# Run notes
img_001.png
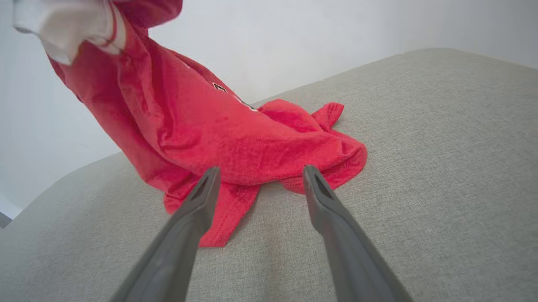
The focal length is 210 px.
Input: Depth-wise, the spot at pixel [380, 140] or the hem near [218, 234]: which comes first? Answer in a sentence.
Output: For the spot at pixel [380, 140] versus the hem near [218, 234], closer to the camera is the hem near [218, 234].
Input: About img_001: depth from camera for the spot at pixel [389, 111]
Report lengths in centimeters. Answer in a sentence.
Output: The camera is separated from the spot at pixel [389, 111] by 25.7 cm.
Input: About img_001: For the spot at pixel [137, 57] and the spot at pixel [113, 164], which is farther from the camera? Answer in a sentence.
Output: Ranking the spot at pixel [137, 57] and the spot at pixel [113, 164] by depth, the farther comes out as the spot at pixel [113, 164].
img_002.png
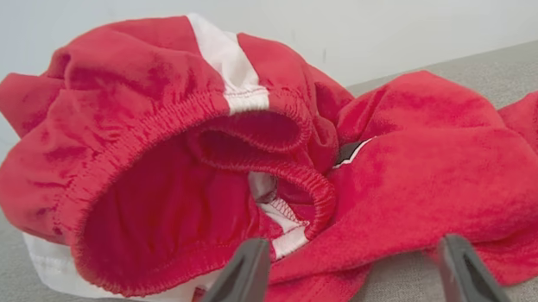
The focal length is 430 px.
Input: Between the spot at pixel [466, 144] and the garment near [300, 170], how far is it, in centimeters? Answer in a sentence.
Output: The distance of the garment near [300, 170] from the spot at pixel [466, 144] is about 8.2 cm.
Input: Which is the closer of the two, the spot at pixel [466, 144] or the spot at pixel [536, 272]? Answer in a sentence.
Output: The nearer to the camera, of the spot at pixel [466, 144] and the spot at pixel [536, 272], is the spot at pixel [536, 272].
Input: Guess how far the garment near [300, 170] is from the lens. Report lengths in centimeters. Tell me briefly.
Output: The garment near [300, 170] is at a depth of 21.3 cm.
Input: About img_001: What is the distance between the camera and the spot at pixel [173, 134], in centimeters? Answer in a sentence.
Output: Seen from the camera, the spot at pixel [173, 134] lies at a depth of 19.1 cm.
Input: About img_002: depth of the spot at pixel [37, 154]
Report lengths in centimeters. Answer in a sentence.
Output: The distance from the camera to the spot at pixel [37, 154] is 21.0 cm.
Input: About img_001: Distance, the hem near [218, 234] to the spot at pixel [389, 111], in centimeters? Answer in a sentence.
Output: The actual distance between the hem near [218, 234] and the spot at pixel [389, 111] is close to 24.8 cm.
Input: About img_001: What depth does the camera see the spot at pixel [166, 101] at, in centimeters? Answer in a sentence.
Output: From the lens, the spot at pixel [166, 101] is about 18.7 cm away.
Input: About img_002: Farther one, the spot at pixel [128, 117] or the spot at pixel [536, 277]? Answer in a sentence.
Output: Comparing how far the spot at pixel [128, 117] and the spot at pixel [536, 277] are from the camera, the farther is the spot at pixel [128, 117].
